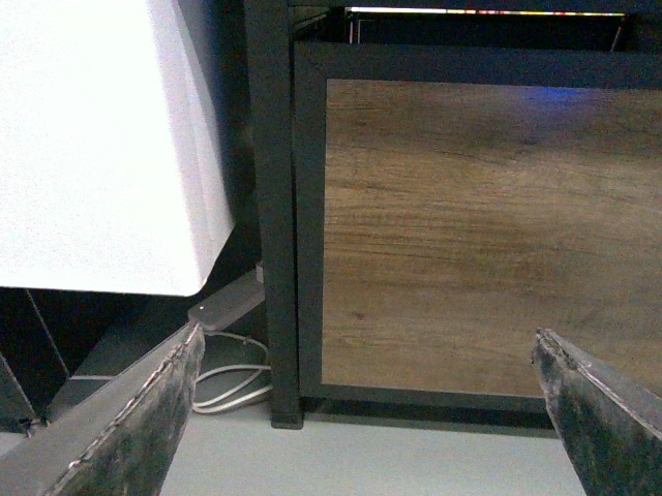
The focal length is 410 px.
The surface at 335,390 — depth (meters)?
About 0.587 m
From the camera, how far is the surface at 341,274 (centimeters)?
About 45.8 cm
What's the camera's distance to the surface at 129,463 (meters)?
About 0.071 m
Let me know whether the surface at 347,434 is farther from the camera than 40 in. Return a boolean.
False
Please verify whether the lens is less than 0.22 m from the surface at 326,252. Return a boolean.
False
